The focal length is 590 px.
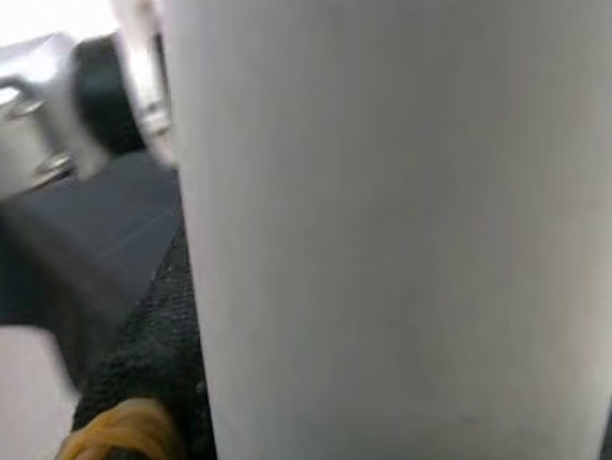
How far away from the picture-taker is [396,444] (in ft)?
0.19

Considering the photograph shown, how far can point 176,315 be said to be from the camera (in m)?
0.07

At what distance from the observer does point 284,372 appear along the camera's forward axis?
5.7 centimetres

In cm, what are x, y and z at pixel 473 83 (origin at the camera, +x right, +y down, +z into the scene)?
(1.2, -1.1, 4.2)

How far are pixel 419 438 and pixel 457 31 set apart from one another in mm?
37

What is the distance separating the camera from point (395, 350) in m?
0.05

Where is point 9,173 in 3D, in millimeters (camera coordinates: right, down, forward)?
(-100, -19, 198)

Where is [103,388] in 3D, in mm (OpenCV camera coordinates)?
(-22, 17, 64)

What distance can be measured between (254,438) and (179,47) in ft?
0.13

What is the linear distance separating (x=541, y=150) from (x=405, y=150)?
0.036 ft

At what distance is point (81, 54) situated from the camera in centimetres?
19.7

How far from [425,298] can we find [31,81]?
7.02 inches

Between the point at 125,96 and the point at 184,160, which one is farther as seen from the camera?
the point at 125,96

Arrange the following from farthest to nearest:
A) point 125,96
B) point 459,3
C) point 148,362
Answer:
point 125,96 → point 148,362 → point 459,3

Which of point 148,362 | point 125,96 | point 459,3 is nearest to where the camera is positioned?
point 459,3

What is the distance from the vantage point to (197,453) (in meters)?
0.06

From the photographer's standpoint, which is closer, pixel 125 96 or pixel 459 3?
pixel 459 3

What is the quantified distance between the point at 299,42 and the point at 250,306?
0.03 m

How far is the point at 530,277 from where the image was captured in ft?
0.17

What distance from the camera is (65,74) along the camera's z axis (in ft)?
0.63

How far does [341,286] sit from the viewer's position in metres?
0.05

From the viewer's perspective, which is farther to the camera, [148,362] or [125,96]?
[125,96]
